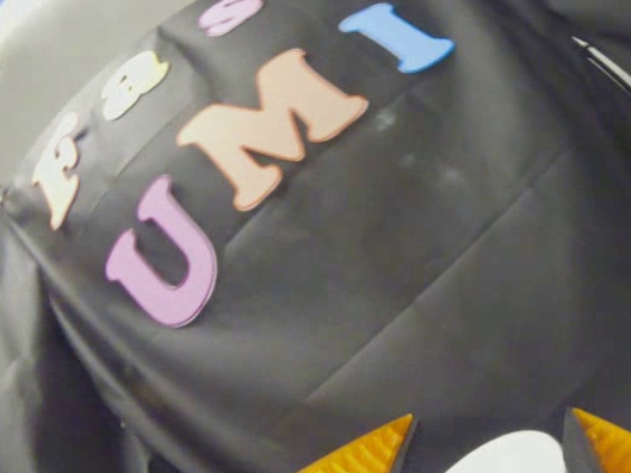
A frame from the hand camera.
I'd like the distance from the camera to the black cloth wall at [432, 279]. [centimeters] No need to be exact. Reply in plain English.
The depth of the black cloth wall at [432, 279] is 69 centimeters.

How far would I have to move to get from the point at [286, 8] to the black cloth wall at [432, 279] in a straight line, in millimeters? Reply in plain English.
The real-world distance between the point at [286, 8] and the black cloth wall at [432, 279] is approximately 987 millimeters.

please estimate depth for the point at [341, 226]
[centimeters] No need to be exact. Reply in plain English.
Looking through the camera, the point at [341, 226] is about 77 centimeters away.

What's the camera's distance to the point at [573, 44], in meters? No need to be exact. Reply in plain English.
The distance between the lens and the point at [573, 44] is 0.71 meters.

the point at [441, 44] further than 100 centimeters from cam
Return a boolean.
False

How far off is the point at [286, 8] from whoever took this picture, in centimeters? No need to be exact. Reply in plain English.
From the lens, the point at [286, 8] is about 100 centimeters away.

